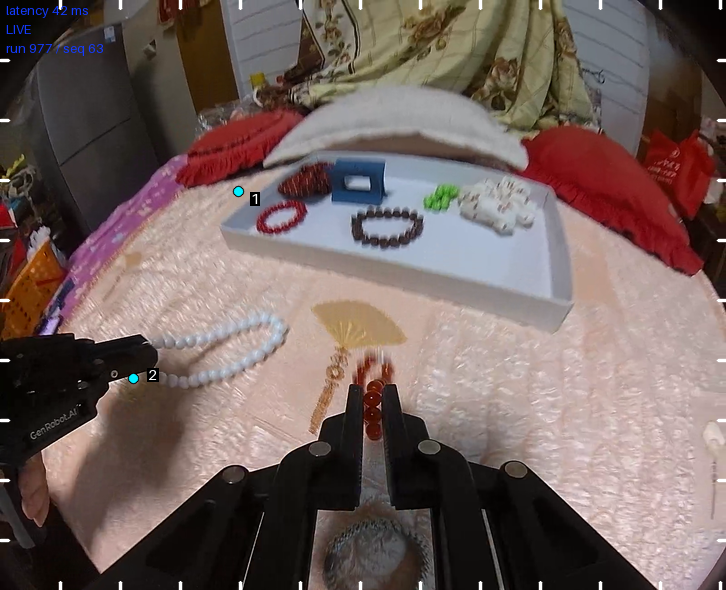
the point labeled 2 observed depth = 18.7 cm
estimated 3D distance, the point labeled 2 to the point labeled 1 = 33.4 cm
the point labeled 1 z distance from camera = 38.9 cm
